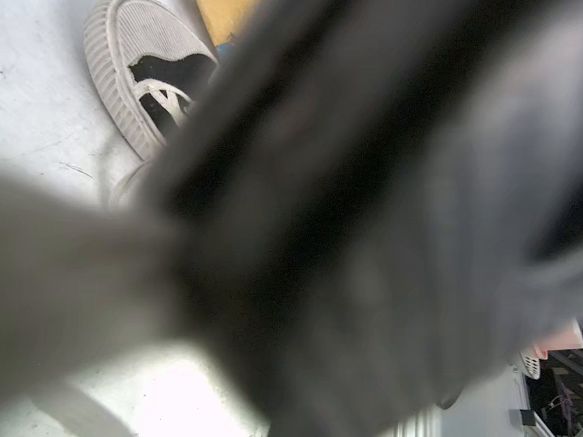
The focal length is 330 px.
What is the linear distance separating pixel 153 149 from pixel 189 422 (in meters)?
0.155

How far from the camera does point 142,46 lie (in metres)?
0.195

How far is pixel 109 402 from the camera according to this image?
16.2 centimetres

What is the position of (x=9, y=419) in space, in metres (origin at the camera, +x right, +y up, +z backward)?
(-0.109, -0.073, -0.121)

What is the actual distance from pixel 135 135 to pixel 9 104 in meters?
0.060

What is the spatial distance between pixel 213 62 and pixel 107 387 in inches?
8.00

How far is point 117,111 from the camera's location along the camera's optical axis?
19.5 centimetres

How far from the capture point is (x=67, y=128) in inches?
7.31

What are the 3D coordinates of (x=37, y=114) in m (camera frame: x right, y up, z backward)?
(-0.137, 0.052, -0.176)

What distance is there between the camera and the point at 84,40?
0.682 feet

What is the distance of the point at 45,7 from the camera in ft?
0.641

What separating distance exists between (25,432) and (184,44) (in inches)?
8.38

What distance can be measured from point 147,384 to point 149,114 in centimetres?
14.4

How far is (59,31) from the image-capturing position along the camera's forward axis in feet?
0.649

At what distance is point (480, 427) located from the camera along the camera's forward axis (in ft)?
1.682

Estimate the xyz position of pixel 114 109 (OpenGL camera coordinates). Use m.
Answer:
(-0.106, 0.061, -0.196)

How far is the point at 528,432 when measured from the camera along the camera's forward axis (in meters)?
0.674
